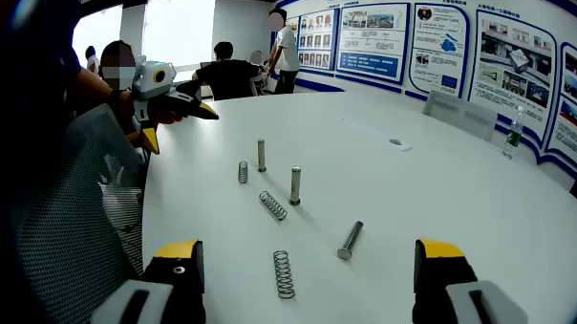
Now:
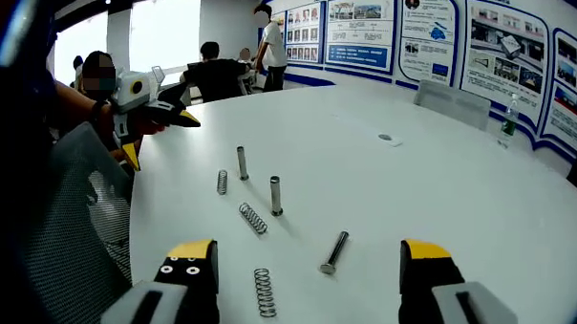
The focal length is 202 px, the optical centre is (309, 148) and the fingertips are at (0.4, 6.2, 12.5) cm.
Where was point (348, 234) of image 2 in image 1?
[362, 225]
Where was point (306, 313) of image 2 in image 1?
[323, 296]
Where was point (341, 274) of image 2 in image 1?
[356, 261]
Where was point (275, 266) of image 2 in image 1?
[293, 250]
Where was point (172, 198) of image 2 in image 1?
[189, 185]
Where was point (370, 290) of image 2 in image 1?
[383, 277]
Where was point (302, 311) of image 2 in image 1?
[319, 293]
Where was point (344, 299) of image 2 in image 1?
[359, 284]
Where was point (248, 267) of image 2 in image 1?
[268, 249]
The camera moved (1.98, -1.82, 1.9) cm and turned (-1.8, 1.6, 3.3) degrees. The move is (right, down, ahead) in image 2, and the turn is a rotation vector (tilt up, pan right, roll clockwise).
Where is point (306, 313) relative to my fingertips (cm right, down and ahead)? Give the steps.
Same point in image 1: (323, 296)
Lens distortion: too large to triangulate
Depth by eye ≈ 14.1 cm
Right of the camera ≈ -0.3 cm
Down from the camera ≈ 15.4 cm
From the fingertips = (right, down, depth) - fingertips = (-0.3, 15.4, 14.1) - (0.4, 6.2, 12.5) = (-0.7, 9.2, 1.6) cm
Would closing now pinch that exact spot? no
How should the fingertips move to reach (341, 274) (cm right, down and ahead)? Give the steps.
Same point in image 1: (356, 261)
Lens distortion: too large to triangulate
Depth by eye ≈ 18.3 cm
Right of the camera ≈ 3.4 cm
Down from the camera ≈ 13.5 cm
From the fingertips = (right, down, depth) - fingertips = (3.4, 13.5, 18.3) - (0.4, 6.2, 12.5) = (3.0, 7.3, 5.8) cm
Would closing now pinch that exact spot? no
